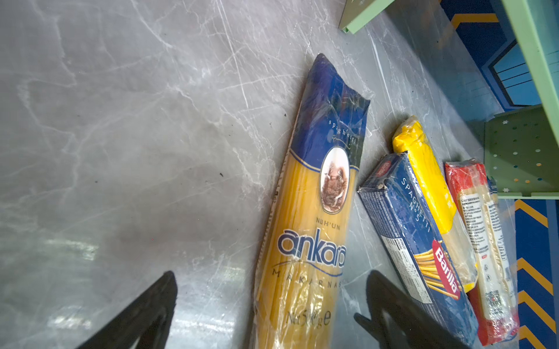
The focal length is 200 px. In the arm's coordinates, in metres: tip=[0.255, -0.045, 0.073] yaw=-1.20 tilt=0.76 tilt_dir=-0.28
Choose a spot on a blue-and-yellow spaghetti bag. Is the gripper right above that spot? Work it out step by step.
Blue-and-yellow spaghetti bag: pixel (301, 261)
Spot straight below the gripper: (228, 251)
Gap right in the image ≈ 0.046 m
Gap up in the image ≈ -0.005 m
Image right, in the arm's axes = (cos(yaw), sin(yaw)) = (cos(-1.20), sin(-1.20)) = (0.362, -0.932)
Image up, in the arm's axes = (-sin(yaw), cos(yaw)) = (0.932, 0.362)
Move = gap right · image right + gap up · image up = 0.046 · (0.362, -0.932) + (-0.005) · (0.932, 0.362) = (0.012, -0.045) m
Goal = tip + move = (0.255, -0.045) + (0.012, -0.045) = (0.267, -0.090) m
Distance to move = √(0.012² + (-0.045)²) = 0.047 m
Lined up (within 0.02 m)? 0.047 ≥ 0.02, so no
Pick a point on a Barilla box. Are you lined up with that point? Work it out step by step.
Barilla box: pixel (391, 194)
Spot straight below the gripper: (228, 251)
Gap right in the image ≈ 0.161 m
Gap up in the image ≈ 0.041 m
Image right, in the arm's axes = (cos(yaw), sin(yaw)) = (cos(-1.20), sin(-1.20)) = (0.362, -0.932)
Image up, in the arm's axes = (-sin(yaw), cos(yaw)) = (0.932, 0.362)
Move = gap right · image right + gap up · image up = 0.161 · (0.362, -0.932) + 0.041 · (0.932, 0.362) = (0.096, -0.135) m
Goal = tip + move = (0.255, -0.045) + (0.096, -0.135) = (0.351, -0.180) m
Distance to move = √(0.096² + (-0.135)²) = 0.166 m
Lined up (within 0.02 m)? 0.166 ≥ 0.02, so no
